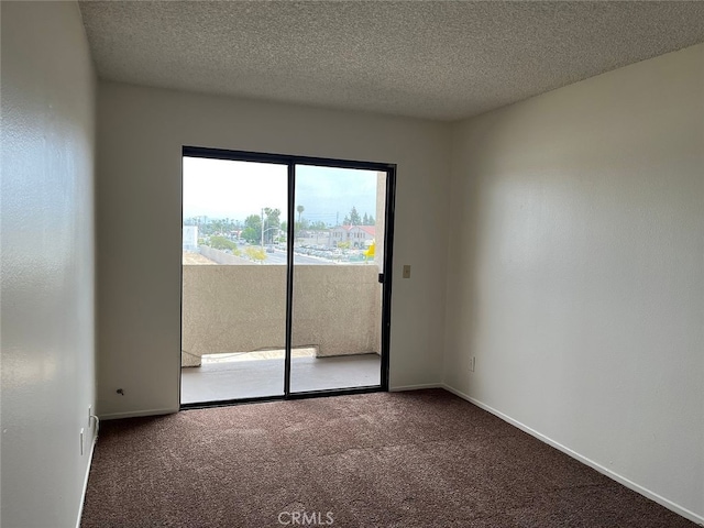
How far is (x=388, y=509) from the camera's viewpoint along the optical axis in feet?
8.76

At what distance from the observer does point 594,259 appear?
10.7 ft

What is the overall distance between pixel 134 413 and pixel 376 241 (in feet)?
7.71

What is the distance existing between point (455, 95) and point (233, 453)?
2.85 metres

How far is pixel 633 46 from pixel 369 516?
2.77 meters

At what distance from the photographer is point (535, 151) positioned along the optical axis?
377cm

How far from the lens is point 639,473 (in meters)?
2.96

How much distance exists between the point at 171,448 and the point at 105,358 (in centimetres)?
91

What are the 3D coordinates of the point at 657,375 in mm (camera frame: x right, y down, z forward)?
(1670, 611, 2871)

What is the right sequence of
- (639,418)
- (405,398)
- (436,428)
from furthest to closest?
(405,398), (436,428), (639,418)

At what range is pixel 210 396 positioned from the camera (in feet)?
13.7

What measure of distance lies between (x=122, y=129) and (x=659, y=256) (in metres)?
3.53

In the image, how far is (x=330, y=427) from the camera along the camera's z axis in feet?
12.2

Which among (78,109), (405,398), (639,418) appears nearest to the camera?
(78,109)

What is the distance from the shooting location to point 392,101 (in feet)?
13.1

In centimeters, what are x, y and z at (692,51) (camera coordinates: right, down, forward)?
(176, -110, 271)

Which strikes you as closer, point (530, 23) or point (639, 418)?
point (530, 23)

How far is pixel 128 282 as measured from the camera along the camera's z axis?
149 inches

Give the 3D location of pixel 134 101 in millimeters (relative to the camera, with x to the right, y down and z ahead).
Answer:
(-1550, -1158, 3744)

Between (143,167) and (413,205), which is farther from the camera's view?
(413,205)

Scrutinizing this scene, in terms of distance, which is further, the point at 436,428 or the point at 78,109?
the point at 436,428

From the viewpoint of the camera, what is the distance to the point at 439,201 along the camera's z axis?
470cm

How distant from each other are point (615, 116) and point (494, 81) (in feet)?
2.53
